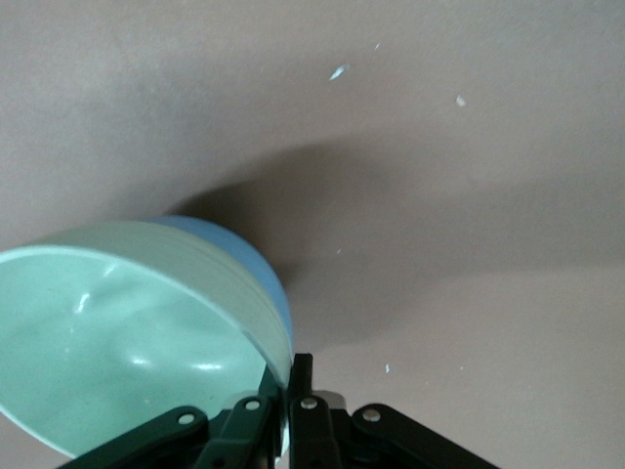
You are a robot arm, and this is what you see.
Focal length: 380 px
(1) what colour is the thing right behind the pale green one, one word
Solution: Blue
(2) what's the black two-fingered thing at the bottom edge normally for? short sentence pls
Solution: It's used to grasp and hold objects.
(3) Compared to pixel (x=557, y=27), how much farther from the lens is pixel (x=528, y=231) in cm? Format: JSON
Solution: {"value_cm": 4}
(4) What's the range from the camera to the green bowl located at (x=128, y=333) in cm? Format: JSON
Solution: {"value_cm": 19}
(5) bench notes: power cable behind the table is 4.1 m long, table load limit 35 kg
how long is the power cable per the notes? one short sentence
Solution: The power cable is 4.1 m long.
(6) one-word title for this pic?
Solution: Bowls
